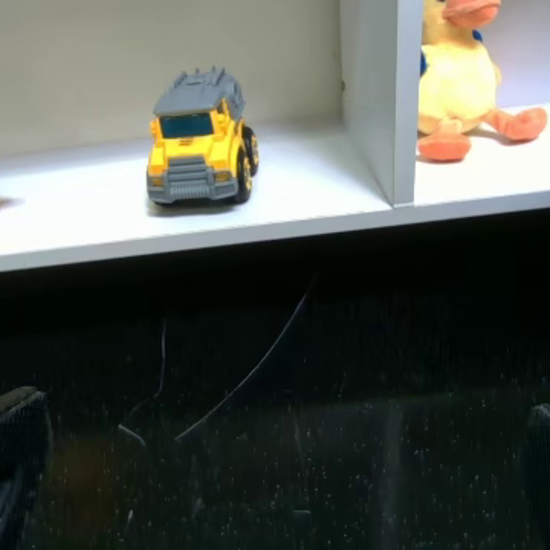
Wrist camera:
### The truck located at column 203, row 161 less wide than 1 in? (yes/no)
No

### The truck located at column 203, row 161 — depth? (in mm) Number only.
301

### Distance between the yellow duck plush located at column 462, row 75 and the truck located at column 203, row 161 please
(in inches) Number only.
7.3

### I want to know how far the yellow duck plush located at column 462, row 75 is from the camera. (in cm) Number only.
33.1

